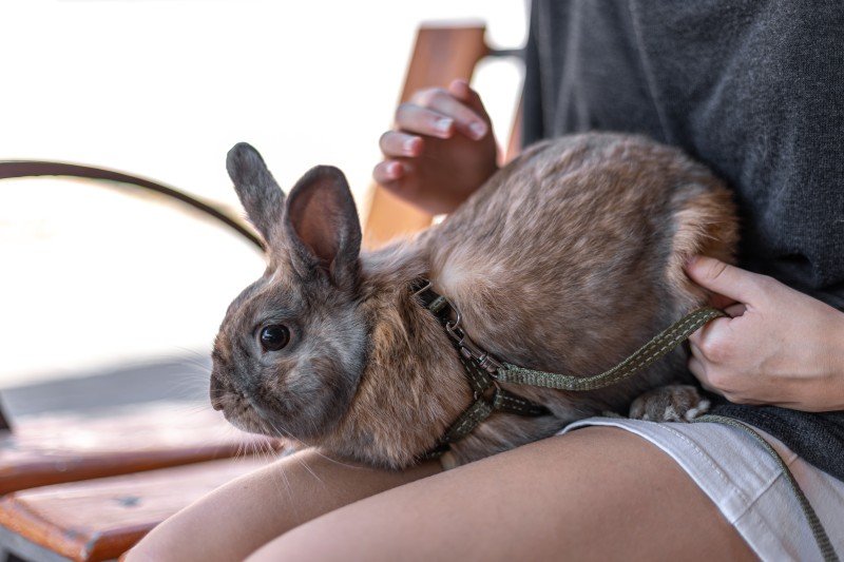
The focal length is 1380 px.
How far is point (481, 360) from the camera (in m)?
0.86
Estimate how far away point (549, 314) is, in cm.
86.8
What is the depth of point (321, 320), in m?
0.87
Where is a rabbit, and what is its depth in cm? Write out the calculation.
Position in the image: (505, 281)
Opposite edges: (214, 361), (733, 234)
Size in pixels = √((733 - 214)² + (361 - 234)²) = 534 px
Real size ≈ 34.0 cm
Depth = focal length · real size / size in pixels = 1380 · 34.0 / 534 = 87.9 cm
